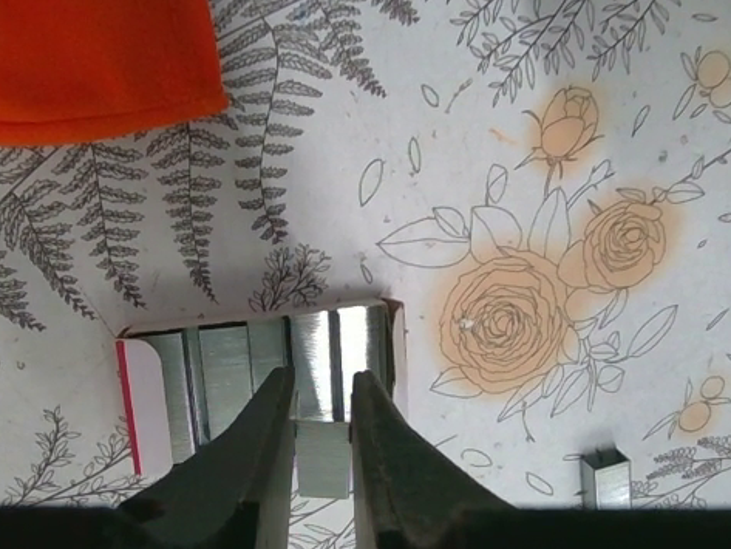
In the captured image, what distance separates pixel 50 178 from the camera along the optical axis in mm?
155

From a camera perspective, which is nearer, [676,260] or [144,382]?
[144,382]

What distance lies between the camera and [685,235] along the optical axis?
199 millimetres

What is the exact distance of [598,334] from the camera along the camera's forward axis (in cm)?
20.0

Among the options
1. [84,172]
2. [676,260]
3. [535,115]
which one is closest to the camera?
[84,172]

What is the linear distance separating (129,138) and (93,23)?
0.093 feet

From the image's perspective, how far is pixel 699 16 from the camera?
0.597 feet

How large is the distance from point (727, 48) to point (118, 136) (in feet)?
0.533

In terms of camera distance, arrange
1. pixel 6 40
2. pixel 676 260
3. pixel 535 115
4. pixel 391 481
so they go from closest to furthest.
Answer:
pixel 391 481 < pixel 6 40 < pixel 535 115 < pixel 676 260

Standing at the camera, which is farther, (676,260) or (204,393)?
(676,260)

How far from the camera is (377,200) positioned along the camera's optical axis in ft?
0.573

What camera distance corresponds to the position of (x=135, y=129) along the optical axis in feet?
0.494

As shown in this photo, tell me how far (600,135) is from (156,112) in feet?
0.381

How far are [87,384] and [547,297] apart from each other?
129 millimetres

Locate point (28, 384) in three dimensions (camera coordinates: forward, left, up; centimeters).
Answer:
(16.5, 8.7, -2.8)

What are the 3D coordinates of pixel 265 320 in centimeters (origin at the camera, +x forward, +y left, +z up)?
(17.0, 2.6, -1.2)

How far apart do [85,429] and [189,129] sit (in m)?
0.083

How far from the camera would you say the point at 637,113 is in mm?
185

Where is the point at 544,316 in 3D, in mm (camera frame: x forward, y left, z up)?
(195, -52, -12)

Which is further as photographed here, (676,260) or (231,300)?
(676,260)

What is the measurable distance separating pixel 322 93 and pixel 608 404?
0.421 ft

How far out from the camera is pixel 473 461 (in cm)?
20.2

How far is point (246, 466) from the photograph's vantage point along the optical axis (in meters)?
0.088
